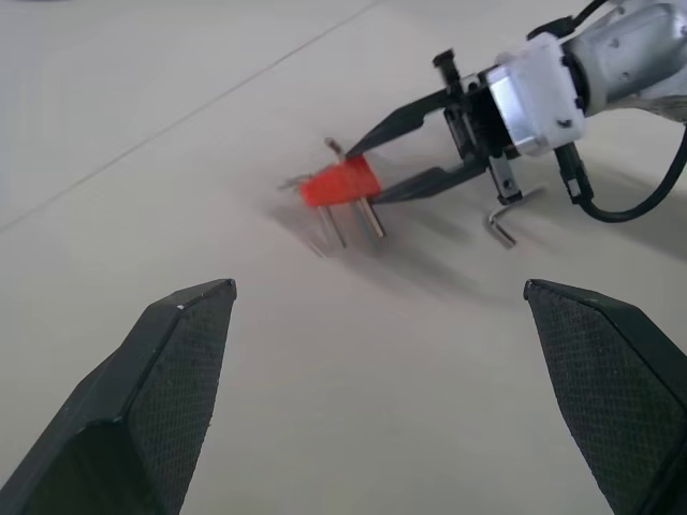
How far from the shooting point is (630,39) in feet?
0.692

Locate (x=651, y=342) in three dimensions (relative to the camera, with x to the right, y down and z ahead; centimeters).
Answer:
(4.9, 1.4, 6.7)

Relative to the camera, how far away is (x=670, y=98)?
0.728 feet

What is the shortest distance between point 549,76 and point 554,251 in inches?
4.85

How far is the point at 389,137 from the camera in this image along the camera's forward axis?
254mm

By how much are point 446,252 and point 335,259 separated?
0.238 ft

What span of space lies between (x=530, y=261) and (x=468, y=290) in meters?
0.053

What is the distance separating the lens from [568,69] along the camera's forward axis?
214 millimetres

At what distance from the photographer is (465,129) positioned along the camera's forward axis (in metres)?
0.235

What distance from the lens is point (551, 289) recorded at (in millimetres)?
95

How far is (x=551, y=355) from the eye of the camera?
0.093 meters

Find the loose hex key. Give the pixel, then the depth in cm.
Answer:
(495, 222), 29.8 cm

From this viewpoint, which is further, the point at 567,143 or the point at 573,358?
the point at 567,143

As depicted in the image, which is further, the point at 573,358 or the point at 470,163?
the point at 470,163

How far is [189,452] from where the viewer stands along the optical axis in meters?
0.074

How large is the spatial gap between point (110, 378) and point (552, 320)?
0.085 metres

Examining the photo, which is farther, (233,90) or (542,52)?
(233,90)

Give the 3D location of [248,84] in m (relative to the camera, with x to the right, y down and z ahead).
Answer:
(-0.089, -0.161, 0.395)
